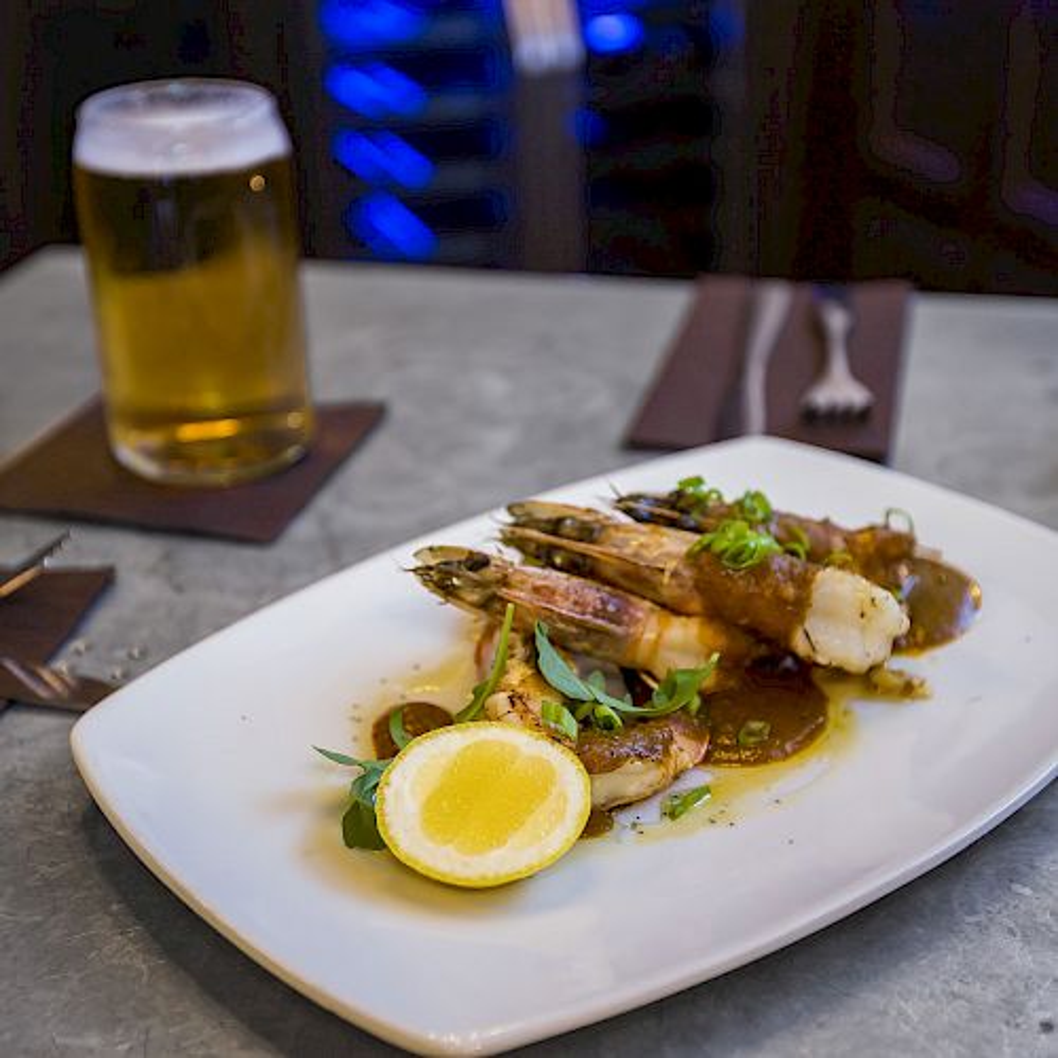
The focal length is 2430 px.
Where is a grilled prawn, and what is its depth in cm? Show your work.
Pixel: (714, 587)
Opposite edges: (511, 515), (896, 637)
Size in the image = √((896 - 511)² + (637 - 515)²) = 404 px
True size ≈ 11.8 cm
Distance from the camera = focal length · true size / size in the image = 2430 · 11.8 / 404 = 71.0 cm
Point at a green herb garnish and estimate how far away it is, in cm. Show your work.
Pixel: (612, 705)
Opposite edges: (540, 673), (699, 701)
Size in the image = √((699 - 540)² + (701 - 673)²) = 161 px
True size ≈ 4.5 cm
Distance from the camera = focal length · true size / size in the image = 2430 · 4.5 / 161 = 67.9 cm
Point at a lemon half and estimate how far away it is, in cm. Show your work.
Pixel: (483, 803)
Opposite edges: (377, 811), (589, 794)
Size in the image = √((589 - 377)² + (811 - 794)²) = 213 px
True size ≈ 5.5 cm
Distance from the camera = focal length · true size / size in the image = 2430 · 5.5 / 213 = 62.7 cm
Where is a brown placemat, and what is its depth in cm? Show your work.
Pixel: (792, 369)
Opposite edges: (648, 390), (902, 350)
Size in the image = √((902 - 648)² + (390 - 350)²) = 257 px
True size ≈ 10.0 cm
Distance from the camera = focal length · true size / size in the image = 2430 · 10.0 / 257 = 94.6 cm
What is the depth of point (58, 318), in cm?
106.0
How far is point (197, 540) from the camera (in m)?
0.840
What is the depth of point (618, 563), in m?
0.726
